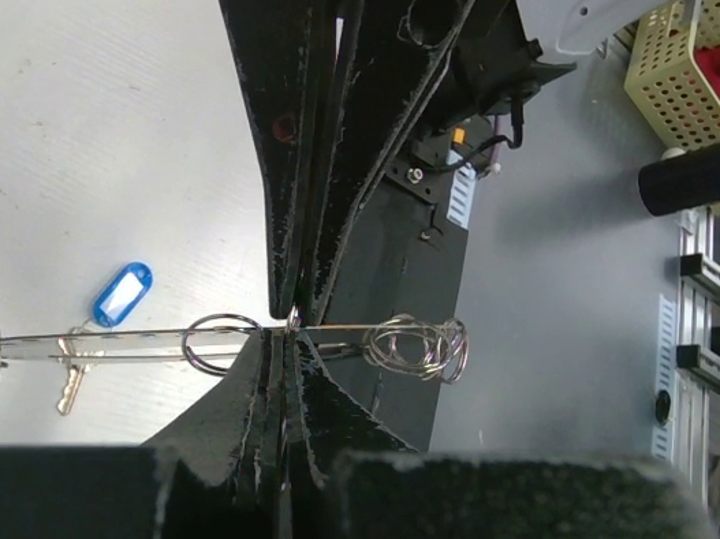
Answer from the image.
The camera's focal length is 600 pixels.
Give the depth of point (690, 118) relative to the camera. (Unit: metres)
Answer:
Approximately 0.800 metres.
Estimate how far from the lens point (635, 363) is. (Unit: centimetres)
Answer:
Close to 72.1 centimetres.
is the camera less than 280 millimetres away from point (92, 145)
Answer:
No.
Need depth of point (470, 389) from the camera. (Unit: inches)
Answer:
Point (470, 389) sits about 21.6 inches away.
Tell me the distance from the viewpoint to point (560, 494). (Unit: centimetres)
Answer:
Approximately 3.4 centimetres.
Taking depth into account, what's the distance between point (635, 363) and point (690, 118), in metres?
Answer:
I get 0.328 metres.
